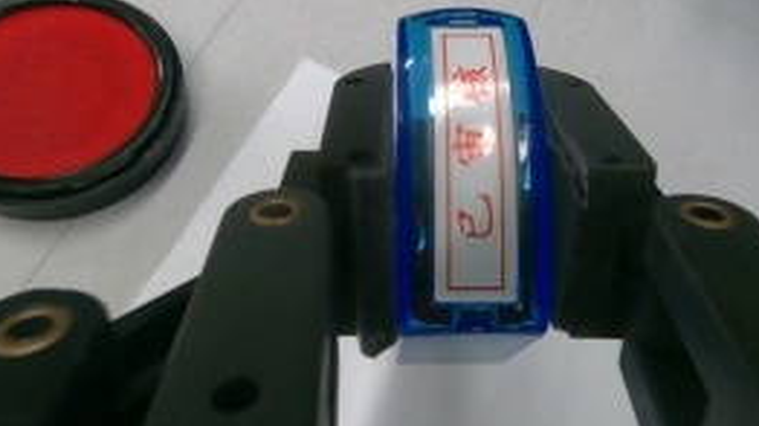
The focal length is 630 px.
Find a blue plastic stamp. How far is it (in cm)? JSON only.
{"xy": [476, 282], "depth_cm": 9.5}
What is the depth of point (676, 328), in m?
0.08
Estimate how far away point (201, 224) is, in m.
0.17
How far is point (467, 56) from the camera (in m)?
0.10
